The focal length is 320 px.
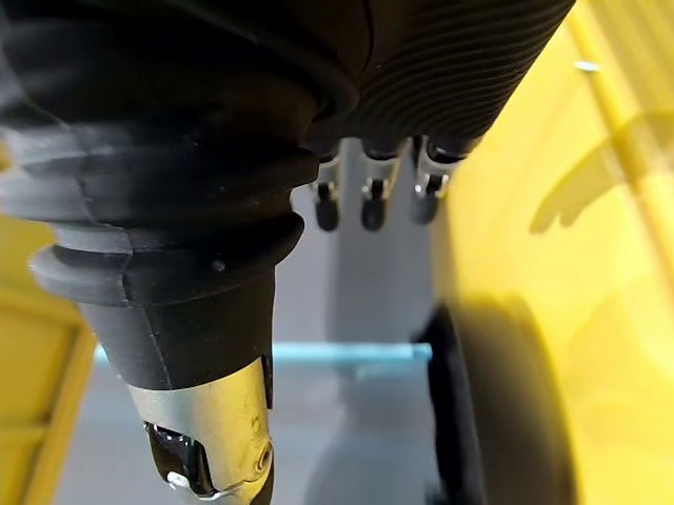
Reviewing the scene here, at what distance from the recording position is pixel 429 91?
8.1 cm

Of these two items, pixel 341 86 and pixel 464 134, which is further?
pixel 464 134

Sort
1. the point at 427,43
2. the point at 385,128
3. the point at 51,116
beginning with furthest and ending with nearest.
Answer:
the point at 385,128
the point at 427,43
the point at 51,116

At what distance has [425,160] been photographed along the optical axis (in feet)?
0.467

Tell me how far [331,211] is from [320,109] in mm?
98

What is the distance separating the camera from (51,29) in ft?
0.125

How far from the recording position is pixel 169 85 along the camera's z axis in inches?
1.74

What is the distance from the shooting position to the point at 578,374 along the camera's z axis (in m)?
0.231

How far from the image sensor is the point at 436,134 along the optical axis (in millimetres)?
100

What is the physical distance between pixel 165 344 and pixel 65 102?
0.157 feet

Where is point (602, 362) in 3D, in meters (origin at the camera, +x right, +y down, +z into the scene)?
(0.186, 0.066, 0.215)

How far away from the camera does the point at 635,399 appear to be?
0.192 meters

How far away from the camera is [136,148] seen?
48 millimetres

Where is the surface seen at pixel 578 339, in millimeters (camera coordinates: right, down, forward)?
(183, 54, 234)

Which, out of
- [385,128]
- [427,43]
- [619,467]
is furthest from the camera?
[619,467]

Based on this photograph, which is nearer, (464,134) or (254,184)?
(254,184)

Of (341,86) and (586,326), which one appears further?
(586,326)

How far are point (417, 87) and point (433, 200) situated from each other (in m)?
0.091

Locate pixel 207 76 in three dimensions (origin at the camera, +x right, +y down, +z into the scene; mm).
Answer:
(-18, -27, 46)

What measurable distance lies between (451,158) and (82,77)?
0.122m

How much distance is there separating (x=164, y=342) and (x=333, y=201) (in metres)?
0.112

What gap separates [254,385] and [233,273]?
40 millimetres

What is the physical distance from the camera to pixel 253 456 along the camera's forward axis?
0.095 metres
